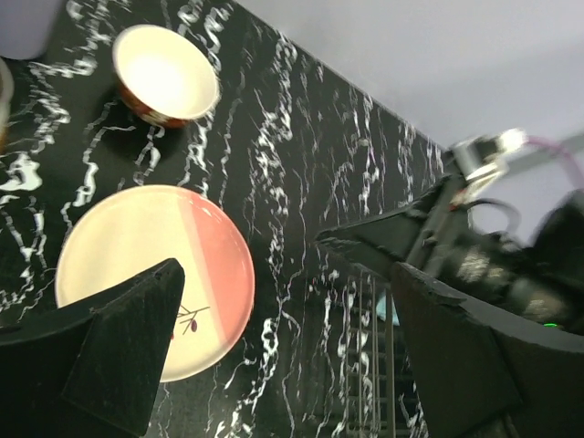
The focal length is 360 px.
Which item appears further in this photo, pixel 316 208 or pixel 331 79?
pixel 331 79

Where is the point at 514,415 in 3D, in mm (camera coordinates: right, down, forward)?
(44, 39, 71)

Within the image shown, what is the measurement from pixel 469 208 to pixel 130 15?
0.47 m

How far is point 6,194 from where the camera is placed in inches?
12.78

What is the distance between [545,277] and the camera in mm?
277

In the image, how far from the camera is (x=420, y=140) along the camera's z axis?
0.84 metres

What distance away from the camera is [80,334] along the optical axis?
0.07m

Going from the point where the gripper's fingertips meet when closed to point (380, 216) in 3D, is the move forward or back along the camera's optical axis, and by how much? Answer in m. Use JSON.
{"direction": "forward", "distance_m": 0.140}

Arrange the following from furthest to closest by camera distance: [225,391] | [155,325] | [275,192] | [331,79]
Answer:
[331,79] > [275,192] > [225,391] > [155,325]

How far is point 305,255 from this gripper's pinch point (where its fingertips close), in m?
0.38

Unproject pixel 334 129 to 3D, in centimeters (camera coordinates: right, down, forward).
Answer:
(7.5, -17.1, 65.2)

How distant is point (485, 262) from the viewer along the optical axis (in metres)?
0.29

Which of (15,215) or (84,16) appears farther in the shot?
(84,16)

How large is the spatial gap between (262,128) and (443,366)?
48.9cm

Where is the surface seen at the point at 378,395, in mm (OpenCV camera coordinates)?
(128, 261, 533)

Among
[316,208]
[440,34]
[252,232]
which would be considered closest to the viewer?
[252,232]

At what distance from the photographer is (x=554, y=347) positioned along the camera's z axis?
0.06 meters

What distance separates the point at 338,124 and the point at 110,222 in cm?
44.4

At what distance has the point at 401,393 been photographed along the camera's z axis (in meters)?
0.56

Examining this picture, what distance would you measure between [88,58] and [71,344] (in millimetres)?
443

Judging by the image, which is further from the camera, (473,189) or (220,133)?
(220,133)

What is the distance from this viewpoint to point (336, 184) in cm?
61.1

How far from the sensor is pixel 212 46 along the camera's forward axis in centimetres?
52.8

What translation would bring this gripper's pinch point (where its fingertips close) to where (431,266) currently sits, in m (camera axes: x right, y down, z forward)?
(0.111, 0.016, 0.131)

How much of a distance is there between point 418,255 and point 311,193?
306 millimetres

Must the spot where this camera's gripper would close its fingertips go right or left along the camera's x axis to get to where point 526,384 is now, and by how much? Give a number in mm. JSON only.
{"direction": "right", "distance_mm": 46}

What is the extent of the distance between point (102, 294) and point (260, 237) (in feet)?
1.26
